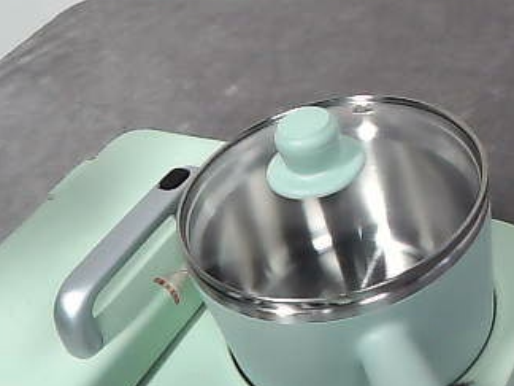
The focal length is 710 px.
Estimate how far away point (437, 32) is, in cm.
73.0
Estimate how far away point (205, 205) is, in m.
0.40
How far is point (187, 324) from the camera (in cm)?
45.5
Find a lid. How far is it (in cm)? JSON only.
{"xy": [343, 202], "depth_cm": 35.2}
